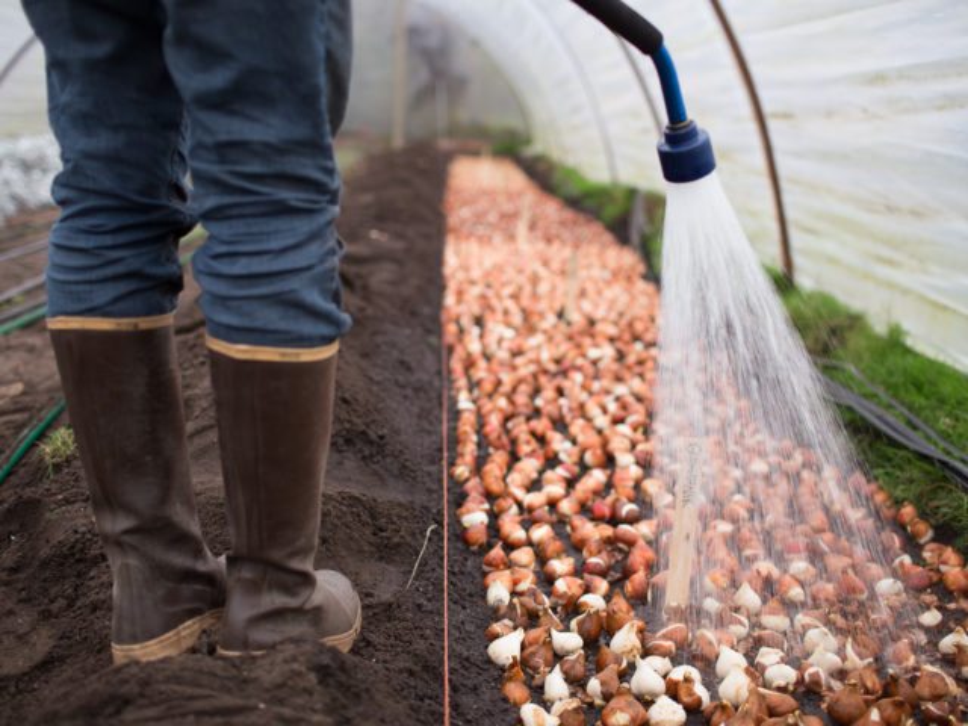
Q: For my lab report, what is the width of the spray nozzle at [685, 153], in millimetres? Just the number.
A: 62
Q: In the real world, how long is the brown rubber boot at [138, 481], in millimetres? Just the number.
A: 363
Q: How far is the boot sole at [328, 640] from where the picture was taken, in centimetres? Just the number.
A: 128.0
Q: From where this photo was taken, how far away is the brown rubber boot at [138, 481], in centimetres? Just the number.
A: 122.7
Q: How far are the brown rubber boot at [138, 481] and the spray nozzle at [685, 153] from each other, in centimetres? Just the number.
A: 72.8
